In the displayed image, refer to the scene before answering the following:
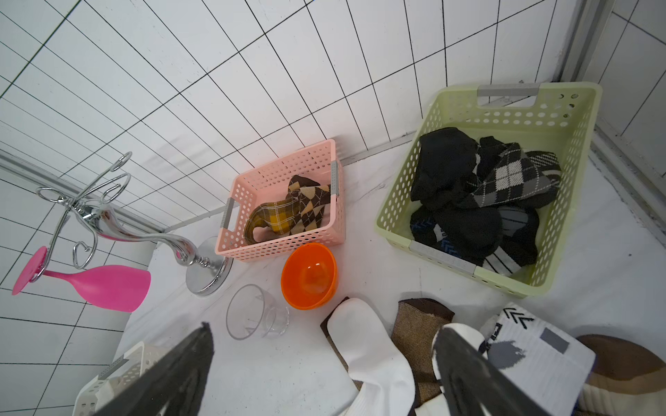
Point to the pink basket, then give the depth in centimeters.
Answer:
[281,172], 59.9 centimeters

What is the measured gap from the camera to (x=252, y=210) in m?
0.632

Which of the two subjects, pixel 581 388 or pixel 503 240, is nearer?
pixel 581 388

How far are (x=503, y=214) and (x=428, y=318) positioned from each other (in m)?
0.169

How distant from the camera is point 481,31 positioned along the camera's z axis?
384 millimetres

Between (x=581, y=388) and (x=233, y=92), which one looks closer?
(x=581, y=388)

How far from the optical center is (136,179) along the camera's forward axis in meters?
0.661

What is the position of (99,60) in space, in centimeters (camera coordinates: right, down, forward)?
(-40.0, -24.6, 41.5)

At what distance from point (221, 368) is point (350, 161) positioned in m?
0.511

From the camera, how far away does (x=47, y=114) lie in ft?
1.636

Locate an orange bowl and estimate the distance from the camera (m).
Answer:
[309,276], 0.449 m

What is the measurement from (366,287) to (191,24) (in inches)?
19.71

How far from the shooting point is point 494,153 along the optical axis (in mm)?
375

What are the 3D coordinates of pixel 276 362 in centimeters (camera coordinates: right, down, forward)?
(-8.4, 26.0, 42.1)

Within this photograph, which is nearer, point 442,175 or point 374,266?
point 442,175

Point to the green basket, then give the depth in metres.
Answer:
(399,201), 0.410 metres

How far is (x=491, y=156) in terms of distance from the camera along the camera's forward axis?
0.375 metres

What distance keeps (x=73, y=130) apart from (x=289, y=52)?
53.4cm

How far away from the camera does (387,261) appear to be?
41.5cm

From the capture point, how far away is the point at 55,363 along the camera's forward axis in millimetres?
585

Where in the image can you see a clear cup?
(252, 312)
